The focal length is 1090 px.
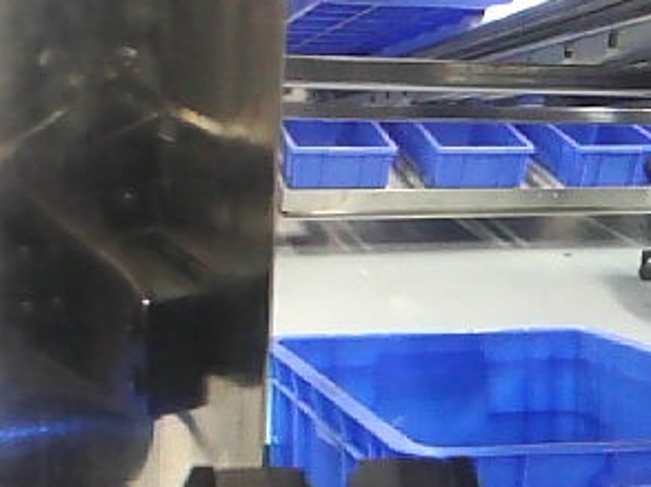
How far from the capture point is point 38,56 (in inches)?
8.09

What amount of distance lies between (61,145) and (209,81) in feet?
0.129

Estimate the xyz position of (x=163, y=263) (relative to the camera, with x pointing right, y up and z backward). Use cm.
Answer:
(-3.0, -0.4, -20.4)

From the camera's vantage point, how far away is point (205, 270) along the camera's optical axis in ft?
0.634

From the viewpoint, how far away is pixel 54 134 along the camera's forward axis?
210 mm

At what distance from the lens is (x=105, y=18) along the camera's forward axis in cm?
19.8

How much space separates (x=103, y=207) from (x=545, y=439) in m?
0.850

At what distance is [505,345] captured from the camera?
1.022 m

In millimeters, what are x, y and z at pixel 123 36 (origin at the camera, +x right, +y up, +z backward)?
(-36, 37, -198)

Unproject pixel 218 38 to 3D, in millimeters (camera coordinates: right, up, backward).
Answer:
(-18, 35, -187)

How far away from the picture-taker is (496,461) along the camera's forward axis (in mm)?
575

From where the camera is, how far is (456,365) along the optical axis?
1.012 meters

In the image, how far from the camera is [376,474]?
0.369 feet

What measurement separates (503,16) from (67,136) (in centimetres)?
38.2

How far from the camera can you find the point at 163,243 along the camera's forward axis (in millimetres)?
202

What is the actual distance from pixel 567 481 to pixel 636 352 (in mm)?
390
